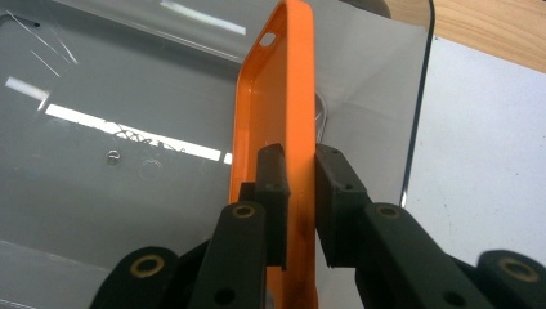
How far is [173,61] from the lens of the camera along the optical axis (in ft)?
0.578

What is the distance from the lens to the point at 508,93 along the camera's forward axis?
21.2 centimetres

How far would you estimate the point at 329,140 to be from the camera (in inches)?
7.10

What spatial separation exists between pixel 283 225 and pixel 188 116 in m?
0.118

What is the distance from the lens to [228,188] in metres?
0.165

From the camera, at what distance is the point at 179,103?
0.562ft

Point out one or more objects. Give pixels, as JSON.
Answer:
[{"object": "orange phone case", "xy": [283, 97]}]

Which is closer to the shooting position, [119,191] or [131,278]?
[131,278]

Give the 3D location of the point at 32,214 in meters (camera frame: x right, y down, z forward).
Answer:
(-0.126, 0.032, 0.146)

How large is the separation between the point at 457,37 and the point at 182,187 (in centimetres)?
25.8

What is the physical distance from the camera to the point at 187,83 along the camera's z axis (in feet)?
0.573

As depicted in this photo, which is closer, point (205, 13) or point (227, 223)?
point (227, 223)

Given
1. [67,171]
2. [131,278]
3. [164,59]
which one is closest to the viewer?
[131,278]

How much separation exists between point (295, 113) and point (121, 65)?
0.133 meters

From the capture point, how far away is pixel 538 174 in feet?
0.660

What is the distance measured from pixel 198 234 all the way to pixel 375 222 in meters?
0.116

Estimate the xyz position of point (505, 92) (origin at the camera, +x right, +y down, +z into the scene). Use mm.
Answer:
(177, -47, 211)

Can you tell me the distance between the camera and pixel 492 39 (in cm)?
24.8
